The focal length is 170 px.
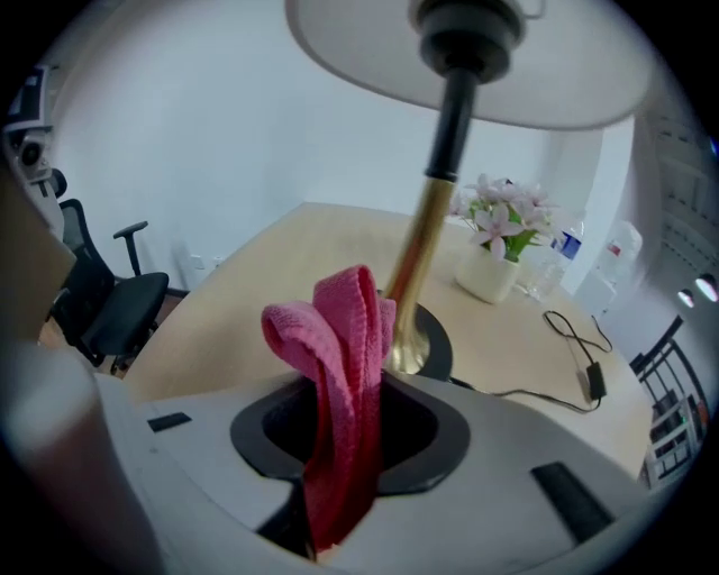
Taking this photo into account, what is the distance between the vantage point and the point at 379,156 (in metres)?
0.587

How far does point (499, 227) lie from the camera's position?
7.03 inches

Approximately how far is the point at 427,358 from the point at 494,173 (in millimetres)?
958

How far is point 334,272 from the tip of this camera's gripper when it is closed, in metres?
0.172

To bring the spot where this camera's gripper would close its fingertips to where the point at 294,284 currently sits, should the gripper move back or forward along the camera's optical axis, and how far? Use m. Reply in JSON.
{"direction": "forward", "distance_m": 0.116}

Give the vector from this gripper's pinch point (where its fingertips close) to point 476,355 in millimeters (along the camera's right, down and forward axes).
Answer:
(146, 27, 52)

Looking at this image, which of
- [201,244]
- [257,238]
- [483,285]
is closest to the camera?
[483,285]

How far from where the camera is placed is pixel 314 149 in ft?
1.874

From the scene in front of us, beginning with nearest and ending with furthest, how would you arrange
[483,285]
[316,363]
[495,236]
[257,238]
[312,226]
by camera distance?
[316,363] < [495,236] < [483,285] < [257,238] < [312,226]

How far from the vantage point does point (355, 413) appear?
0.072m

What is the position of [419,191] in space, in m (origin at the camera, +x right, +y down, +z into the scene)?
(0.288, -0.411, 0.662)

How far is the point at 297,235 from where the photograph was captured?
36.6 cm

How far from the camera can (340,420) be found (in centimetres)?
7.1

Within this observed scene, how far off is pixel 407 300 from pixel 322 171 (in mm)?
726

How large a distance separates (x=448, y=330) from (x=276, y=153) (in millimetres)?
844

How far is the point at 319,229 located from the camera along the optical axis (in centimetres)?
40.9

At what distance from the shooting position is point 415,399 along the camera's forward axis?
0.208 feet

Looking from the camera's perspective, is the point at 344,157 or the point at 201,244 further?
the point at 201,244

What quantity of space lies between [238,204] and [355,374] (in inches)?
36.96

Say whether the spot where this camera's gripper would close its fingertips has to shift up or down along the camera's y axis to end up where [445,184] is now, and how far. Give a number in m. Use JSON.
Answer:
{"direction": "up", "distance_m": 0.101}

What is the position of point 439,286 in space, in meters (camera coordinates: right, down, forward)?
(0.142, 0.004, 0.263)

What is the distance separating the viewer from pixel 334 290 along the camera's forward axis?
0.097m

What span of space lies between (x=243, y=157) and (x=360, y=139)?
51.5cm

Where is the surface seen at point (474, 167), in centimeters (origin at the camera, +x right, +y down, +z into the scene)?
(54.4, -52.9, 57.8)

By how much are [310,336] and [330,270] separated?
19.5cm

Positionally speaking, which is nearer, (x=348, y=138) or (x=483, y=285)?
(x=483, y=285)
